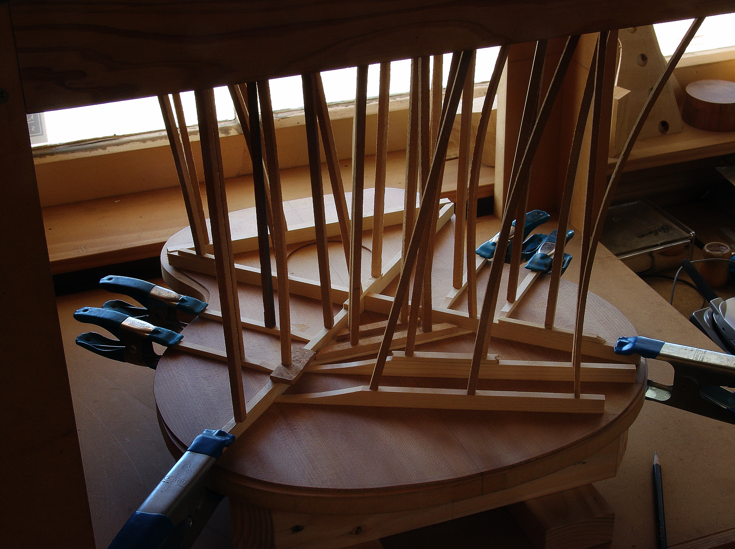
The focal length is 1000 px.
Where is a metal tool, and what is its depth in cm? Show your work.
Position in the image: (152, 303)
Edges: (99, 284), (196, 316)
Size in the image = √((196 − 99)² + (316 − 284)²) = 102 px
Actual size ≈ 10.0 cm
Distance from the camera = focal length × actual size ÷ size in the image = 1000 × 10.0 ÷ 102 = 98.0 cm
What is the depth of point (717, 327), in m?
1.185
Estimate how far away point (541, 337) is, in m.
0.909
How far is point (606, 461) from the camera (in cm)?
86.3
